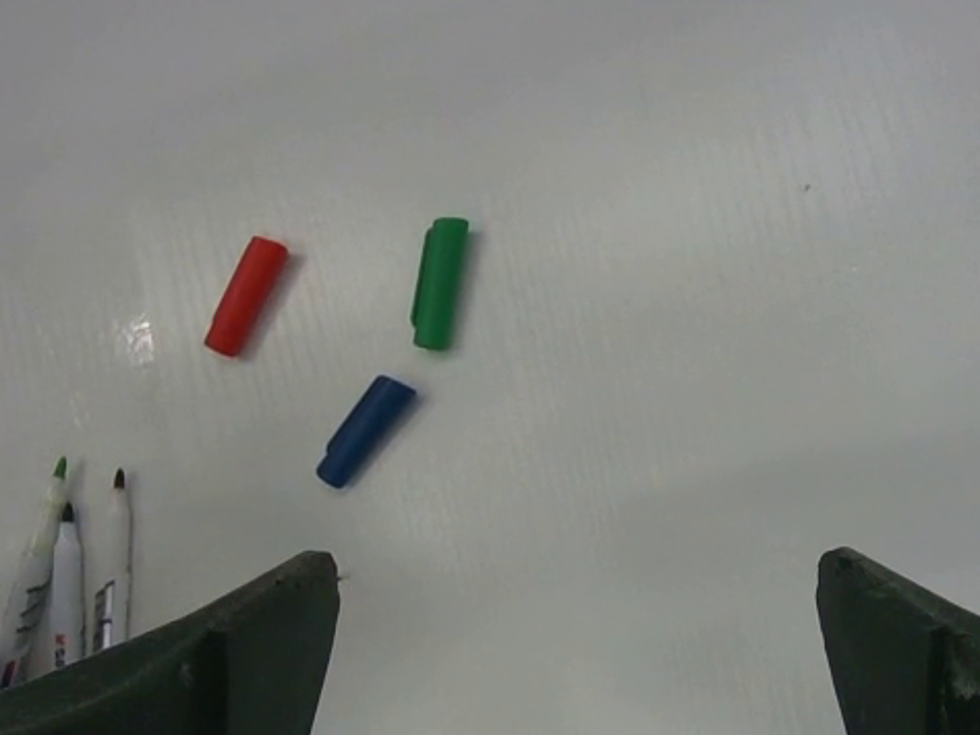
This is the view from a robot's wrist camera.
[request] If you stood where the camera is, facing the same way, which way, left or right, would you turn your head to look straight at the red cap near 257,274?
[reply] left
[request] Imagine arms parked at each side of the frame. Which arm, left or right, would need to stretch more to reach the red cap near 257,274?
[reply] right
